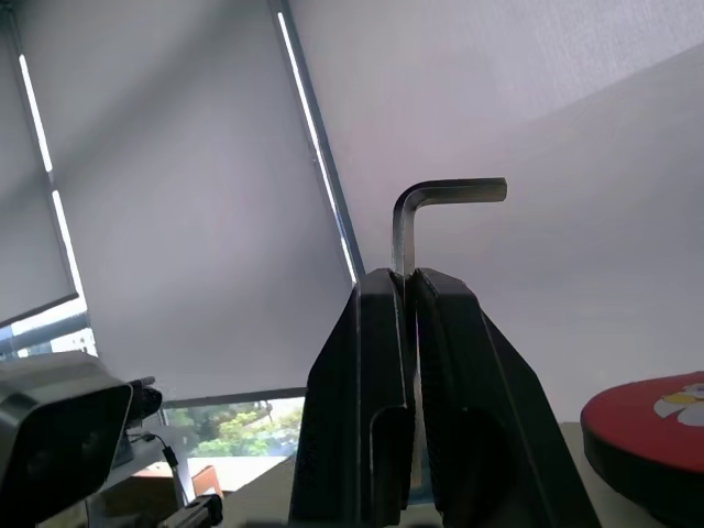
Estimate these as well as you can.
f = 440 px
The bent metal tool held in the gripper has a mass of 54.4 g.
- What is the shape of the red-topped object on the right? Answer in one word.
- Round
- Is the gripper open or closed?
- The gripper is closed on a bent metal tool.
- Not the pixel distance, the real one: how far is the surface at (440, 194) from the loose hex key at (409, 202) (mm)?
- 8 millimeters
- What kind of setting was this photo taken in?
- Indoors, beside windows with blinds
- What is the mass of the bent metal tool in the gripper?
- 54.4 g
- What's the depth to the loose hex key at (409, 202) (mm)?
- 99 millimeters
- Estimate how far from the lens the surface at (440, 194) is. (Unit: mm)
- 101 millimeters
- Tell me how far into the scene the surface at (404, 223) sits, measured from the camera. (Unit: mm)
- 98 millimeters
